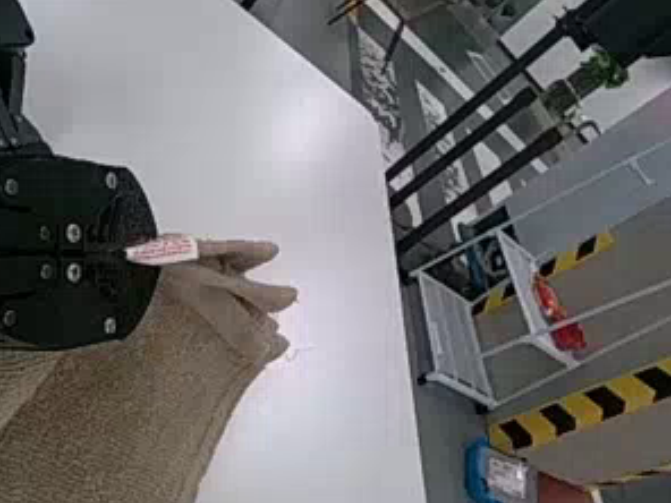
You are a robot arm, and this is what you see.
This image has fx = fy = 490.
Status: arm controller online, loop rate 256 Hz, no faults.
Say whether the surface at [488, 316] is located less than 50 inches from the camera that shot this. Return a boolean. False
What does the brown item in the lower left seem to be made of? Fabric
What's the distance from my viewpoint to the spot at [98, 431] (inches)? About 10.0 inches
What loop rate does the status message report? 256 Hz
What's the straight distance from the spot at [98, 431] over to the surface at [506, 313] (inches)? About 89.0 inches
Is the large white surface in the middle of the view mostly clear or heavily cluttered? It is mostly clear.
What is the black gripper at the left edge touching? A small white piece with red print
